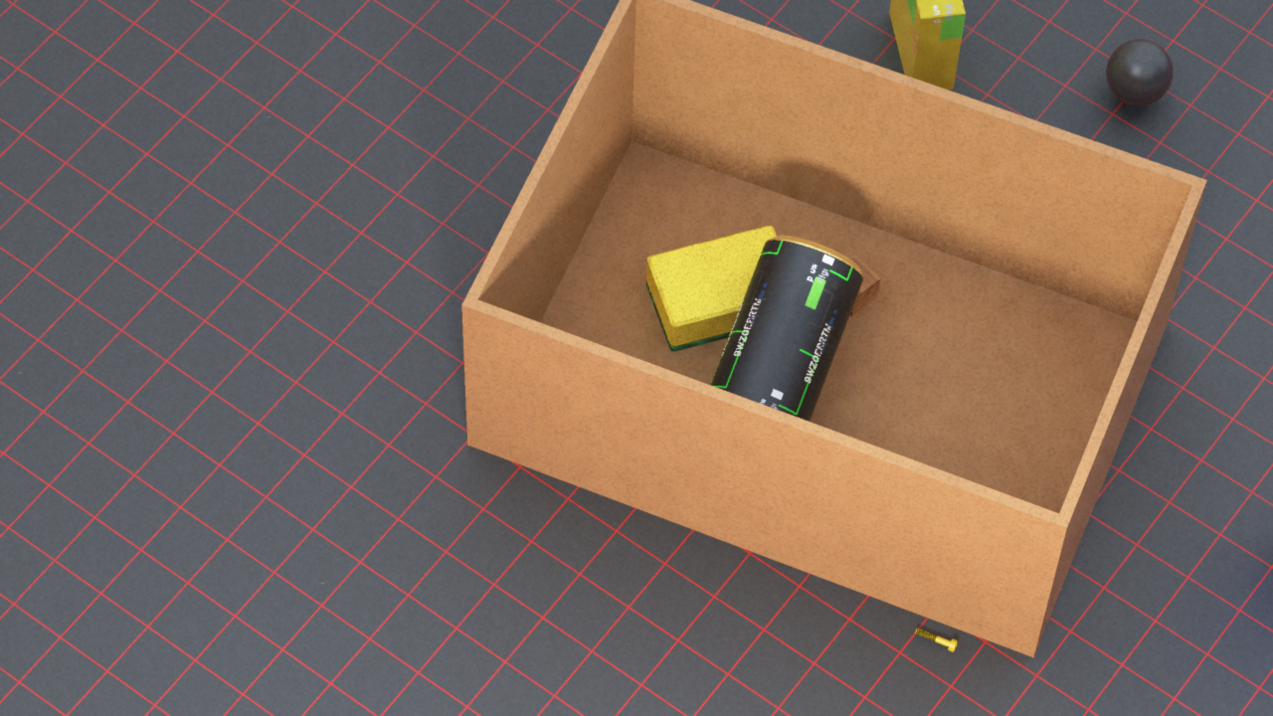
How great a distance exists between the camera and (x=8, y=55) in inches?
97.39

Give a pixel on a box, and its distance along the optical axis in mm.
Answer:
(929,38), 2416 mm

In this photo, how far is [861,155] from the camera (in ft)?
7.713

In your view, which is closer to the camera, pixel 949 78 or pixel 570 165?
pixel 570 165

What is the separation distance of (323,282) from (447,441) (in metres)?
0.143

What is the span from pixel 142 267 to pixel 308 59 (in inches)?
7.64

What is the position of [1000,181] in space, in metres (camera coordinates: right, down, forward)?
(0.229, -0.111, 2.313)

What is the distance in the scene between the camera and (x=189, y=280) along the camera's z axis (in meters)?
2.386

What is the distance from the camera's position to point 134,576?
2276mm

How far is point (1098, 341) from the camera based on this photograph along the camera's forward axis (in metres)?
2.372

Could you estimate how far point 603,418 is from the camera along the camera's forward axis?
2.227 meters

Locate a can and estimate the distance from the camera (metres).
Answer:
(789, 325), 2.276 metres

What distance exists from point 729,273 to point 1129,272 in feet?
0.834

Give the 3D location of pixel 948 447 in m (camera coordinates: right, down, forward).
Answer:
(0.198, 0.056, 2.331)

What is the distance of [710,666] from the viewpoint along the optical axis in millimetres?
2252

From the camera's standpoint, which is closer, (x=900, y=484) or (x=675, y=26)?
(x=900, y=484)

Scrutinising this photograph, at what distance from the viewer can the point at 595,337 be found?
236.7 centimetres

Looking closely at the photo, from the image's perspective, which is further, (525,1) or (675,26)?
(525,1)

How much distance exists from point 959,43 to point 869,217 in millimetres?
132
